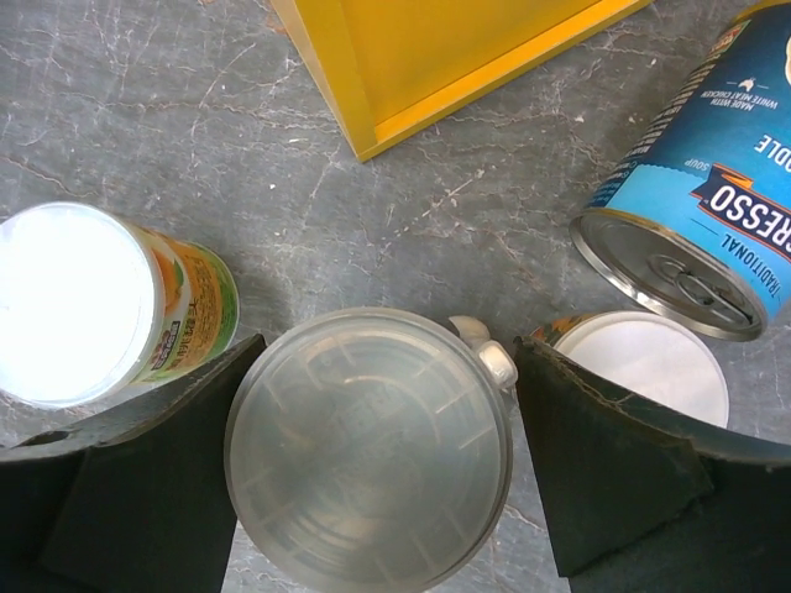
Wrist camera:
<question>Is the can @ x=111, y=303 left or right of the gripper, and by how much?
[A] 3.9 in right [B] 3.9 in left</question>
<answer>[B]</answer>
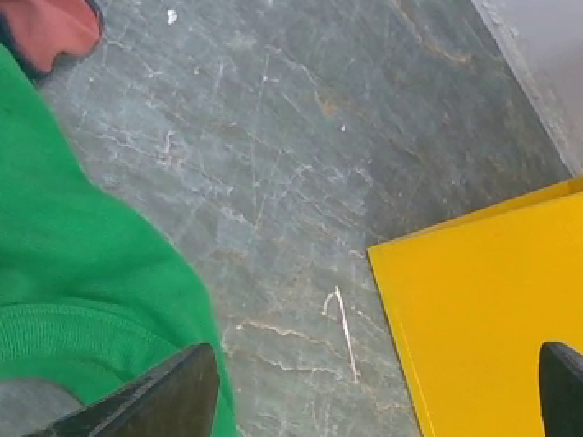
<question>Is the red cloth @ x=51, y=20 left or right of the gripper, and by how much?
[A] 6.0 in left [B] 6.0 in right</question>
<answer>[A]</answer>
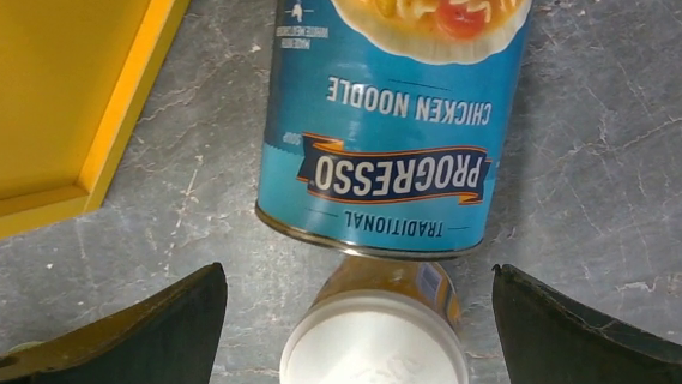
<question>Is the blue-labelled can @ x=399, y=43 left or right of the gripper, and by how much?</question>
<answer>0.5 in right.</answer>
